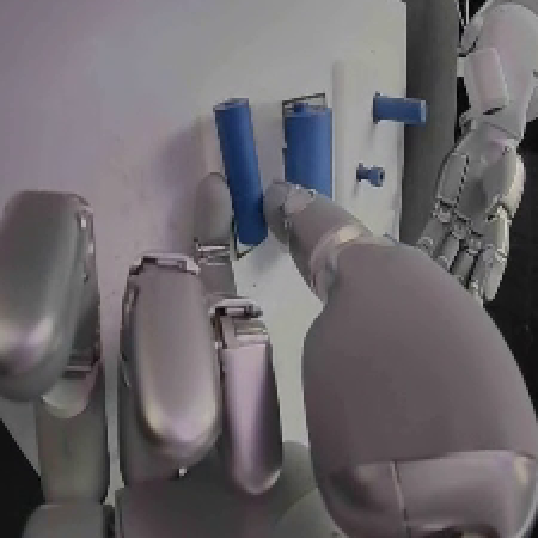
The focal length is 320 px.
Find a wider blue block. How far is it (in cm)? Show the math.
Position in the image: (307, 137)
Edges: (285, 149), (331, 149)
Apparent span = 331 - 285 = 46 px
Real span ≈ 2.4 cm
Distance = focal length × real span / apparent span = 320 × 2.4 / 46 = 16.7 cm
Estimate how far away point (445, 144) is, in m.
0.54
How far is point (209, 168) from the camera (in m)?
0.15
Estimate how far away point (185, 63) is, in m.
0.13
